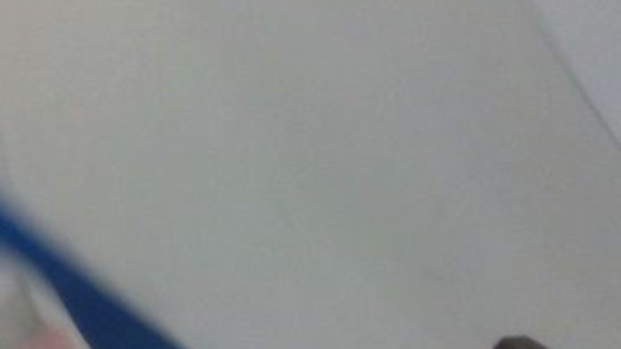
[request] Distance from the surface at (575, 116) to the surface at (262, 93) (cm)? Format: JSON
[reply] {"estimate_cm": 26.4}
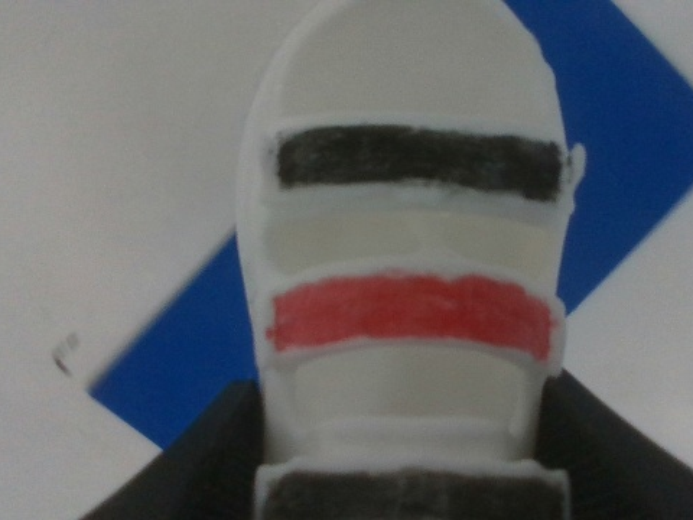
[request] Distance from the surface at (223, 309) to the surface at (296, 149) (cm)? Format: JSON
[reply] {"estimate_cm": 13.6}
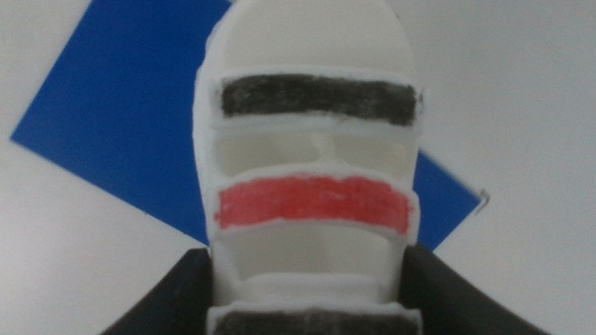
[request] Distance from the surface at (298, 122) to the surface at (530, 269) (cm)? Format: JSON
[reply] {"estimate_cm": 26.1}
